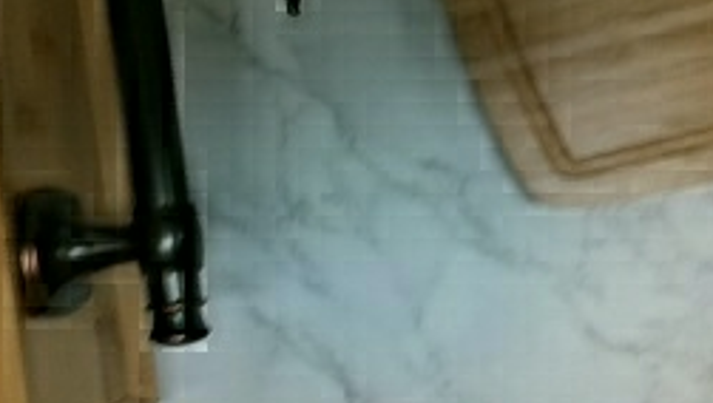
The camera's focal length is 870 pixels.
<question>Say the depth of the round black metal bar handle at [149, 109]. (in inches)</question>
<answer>13.5 in</answer>
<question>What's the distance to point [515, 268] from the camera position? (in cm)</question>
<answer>41.7 cm</answer>
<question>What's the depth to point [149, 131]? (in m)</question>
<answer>0.344 m</answer>
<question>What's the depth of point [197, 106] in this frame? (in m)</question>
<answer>0.434 m</answer>
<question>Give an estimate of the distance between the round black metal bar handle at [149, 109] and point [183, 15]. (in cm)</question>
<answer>10.6 cm</answer>
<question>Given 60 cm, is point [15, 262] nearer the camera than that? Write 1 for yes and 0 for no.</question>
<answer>1</answer>
